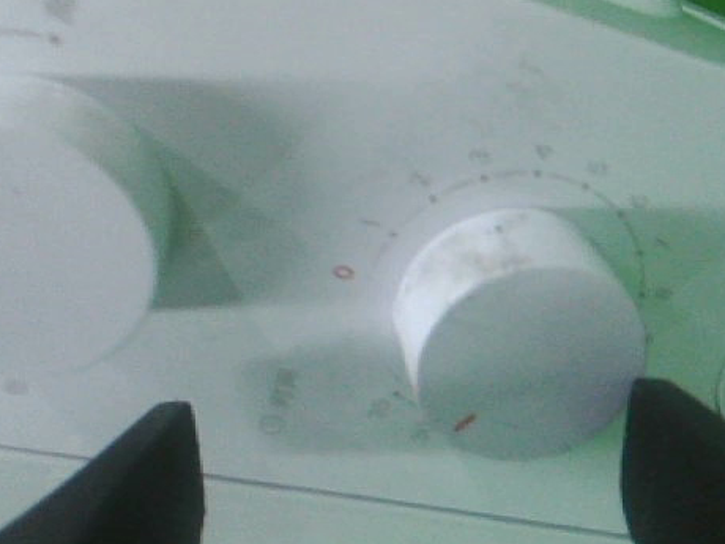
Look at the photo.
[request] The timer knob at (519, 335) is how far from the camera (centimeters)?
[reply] Its depth is about 11.2 cm.
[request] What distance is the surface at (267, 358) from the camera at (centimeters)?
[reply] I'd estimate 13.2 cm.
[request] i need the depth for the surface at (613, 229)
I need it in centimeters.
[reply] About 12.2 cm from the camera.
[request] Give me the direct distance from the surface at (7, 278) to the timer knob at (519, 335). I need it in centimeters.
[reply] Best guess: 6.9 cm.
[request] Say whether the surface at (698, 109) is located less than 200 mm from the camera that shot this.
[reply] Yes.
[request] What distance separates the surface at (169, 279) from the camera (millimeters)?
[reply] About 123 mm from the camera.
